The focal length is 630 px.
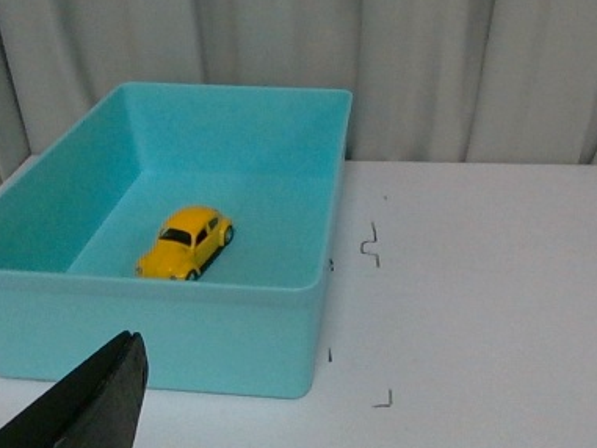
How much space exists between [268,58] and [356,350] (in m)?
0.31

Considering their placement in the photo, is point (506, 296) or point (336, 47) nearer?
point (506, 296)

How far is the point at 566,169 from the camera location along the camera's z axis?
683 millimetres

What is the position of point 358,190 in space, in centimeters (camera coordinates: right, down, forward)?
(6.3, -3.6, 65.8)

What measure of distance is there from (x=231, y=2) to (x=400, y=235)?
0.897 ft

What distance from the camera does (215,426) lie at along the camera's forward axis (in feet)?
1.32

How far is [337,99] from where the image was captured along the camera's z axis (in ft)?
1.95

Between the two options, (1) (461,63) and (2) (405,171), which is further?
(2) (405,171)

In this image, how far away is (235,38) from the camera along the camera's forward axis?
2.004 ft

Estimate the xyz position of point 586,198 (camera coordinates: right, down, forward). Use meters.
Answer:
(0.301, -0.027, 0.636)

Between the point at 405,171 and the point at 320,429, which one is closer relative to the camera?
the point at 320,429

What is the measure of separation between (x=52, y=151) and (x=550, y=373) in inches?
16.15

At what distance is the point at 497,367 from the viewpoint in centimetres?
44.0

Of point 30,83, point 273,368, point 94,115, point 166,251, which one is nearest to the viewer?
point 273,368

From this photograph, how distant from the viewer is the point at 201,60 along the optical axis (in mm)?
615

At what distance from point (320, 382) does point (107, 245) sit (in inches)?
9.65

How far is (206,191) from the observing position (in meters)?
0.65

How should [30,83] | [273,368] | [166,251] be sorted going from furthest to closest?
[30,83] > [166,251] > [273,368]

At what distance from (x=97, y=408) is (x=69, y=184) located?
18.58 inches

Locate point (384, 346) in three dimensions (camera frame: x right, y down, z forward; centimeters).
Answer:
(6.4, 9.0, 45.9)

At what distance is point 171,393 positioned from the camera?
0.43 metres

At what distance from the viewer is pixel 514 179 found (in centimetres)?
67.4

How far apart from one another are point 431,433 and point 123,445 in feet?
1.11
